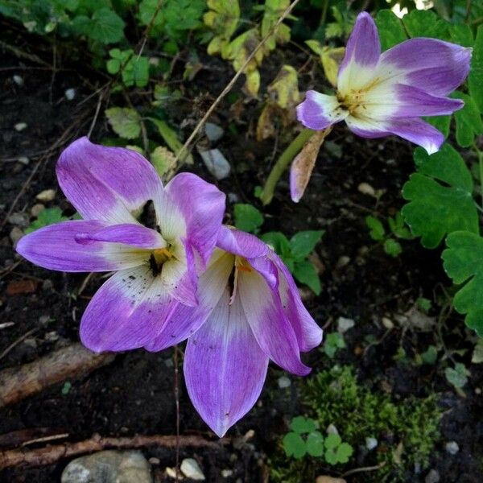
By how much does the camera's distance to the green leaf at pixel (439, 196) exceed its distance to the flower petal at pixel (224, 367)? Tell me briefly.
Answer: Just about 11.7 cm.
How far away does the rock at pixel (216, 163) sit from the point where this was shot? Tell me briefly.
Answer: Approximately 65.6 cm.
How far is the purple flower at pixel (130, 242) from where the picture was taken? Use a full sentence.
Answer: The camera is 43.2 cm from the purple flower at pixel (130, 242).
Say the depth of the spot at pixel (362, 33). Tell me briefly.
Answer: It's 48.4 cm away.
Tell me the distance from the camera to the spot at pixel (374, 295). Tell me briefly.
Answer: The camera is 63.7 cm from the spot at pixel (374, 295).
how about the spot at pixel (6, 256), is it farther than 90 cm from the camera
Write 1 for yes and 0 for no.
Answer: 0
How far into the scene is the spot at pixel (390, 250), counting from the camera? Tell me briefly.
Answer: The depth is 63.8 cm.
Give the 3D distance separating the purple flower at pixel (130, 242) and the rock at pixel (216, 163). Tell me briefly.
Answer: Approximately 23.4 cm.
